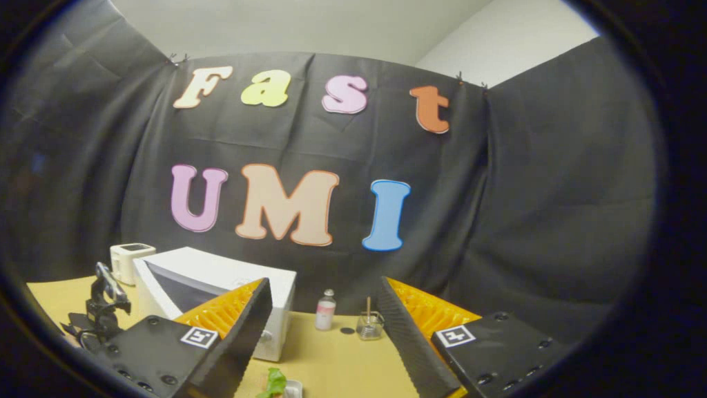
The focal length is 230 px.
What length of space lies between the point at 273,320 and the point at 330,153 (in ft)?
2.30

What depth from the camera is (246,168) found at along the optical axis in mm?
799

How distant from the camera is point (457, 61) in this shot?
130.4cm

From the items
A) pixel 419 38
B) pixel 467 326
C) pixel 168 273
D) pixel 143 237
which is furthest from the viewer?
pixel 419 38

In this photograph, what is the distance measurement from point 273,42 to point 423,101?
5.907 feet

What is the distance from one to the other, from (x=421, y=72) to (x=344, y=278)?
47.24 inches

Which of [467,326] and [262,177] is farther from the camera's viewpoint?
[262,177]

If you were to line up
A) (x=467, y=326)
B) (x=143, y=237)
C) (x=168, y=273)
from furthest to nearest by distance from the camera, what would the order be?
(x=143, y=237)
(x=168, y=273)
(x=467, y=326)

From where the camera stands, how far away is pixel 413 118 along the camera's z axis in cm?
92.5

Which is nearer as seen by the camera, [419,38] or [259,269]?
[259,269]

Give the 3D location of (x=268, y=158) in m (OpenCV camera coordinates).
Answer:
(-0.338, -0.181, 0.818)

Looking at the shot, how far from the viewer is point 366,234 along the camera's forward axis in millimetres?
857

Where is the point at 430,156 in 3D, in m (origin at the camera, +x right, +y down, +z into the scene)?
(0.345, -0.207, 0.921)

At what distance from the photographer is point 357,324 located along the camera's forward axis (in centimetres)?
71.4

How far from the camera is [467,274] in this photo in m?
0.83

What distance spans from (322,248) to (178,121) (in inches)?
38.04

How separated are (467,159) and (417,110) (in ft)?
1.15

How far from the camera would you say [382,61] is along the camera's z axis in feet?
3.15

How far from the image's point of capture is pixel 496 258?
72.0 centimetres

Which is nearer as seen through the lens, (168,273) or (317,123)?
(168,273)

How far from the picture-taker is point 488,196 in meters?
0.85

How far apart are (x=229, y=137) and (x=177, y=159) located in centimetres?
28.9

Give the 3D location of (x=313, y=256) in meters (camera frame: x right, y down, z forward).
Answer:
(-0.148, 0.251, 0.815)
